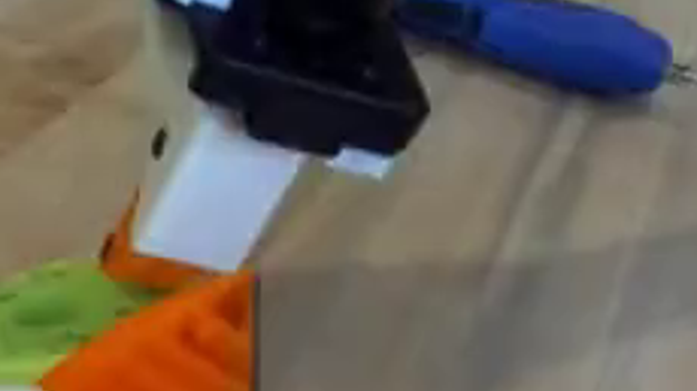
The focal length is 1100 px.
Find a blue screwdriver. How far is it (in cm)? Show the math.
Pixel: (568, 43)
Opposite edges: (542, 80), (561, 0)
Apparent size = sqrt((561 - 542)**2 + (80 - 0)**2) = 82 px
True size ~ 4.5 cm
Distance from the camera = focal length * true size / apparent size = 1100 * 4.5 / 82 = 60.4 cm
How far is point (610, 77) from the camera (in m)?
0.603
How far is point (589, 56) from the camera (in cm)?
60.2
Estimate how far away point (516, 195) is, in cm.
53.4
